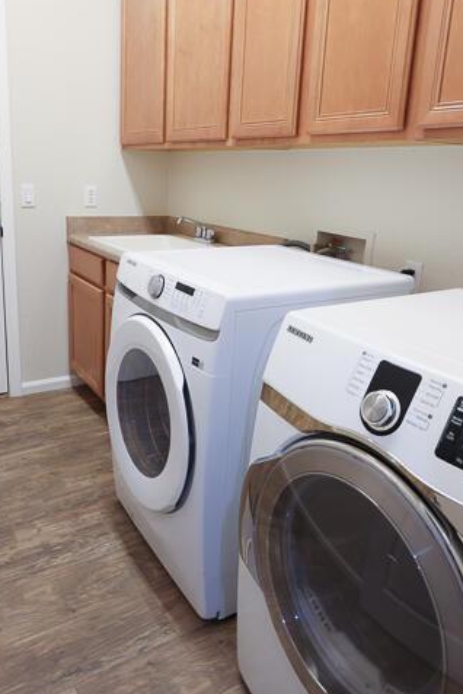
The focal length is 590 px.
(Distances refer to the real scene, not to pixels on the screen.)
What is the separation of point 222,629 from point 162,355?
791 millimetres

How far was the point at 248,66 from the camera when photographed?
81.6 inches

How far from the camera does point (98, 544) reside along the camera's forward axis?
197 centimetres

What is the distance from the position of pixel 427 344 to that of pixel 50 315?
2.60m

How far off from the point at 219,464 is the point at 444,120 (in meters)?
0.96

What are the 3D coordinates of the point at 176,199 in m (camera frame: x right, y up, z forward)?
(-0.30, 0.81, 3.35)

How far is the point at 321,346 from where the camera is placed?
1027 millimetres

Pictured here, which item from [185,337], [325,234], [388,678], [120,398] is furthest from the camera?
[325,234]

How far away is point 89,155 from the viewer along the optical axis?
3.14 meters

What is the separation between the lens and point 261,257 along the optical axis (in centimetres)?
197

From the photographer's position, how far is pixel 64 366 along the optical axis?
3335 millimetres

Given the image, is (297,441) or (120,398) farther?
(120,398)

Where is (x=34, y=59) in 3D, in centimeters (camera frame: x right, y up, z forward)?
(-93, 135, 289)

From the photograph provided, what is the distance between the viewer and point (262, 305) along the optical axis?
1401 millimetres

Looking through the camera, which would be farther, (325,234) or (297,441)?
(325,234)

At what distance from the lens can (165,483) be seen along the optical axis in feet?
5.21

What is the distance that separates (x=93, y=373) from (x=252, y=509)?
1923mm

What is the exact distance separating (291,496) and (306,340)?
11.4 inches

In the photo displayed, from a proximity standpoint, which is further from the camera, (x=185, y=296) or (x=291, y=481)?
(x=185, y=296)

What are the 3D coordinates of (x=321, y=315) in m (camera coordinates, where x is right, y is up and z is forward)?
(0.17, 0.06, 1.13)

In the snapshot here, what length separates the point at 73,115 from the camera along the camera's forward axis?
10.00 ft

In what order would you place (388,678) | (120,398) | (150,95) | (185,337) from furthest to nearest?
(150,95), (120,398), (185,337), (388,678)

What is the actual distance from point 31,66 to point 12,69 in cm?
9
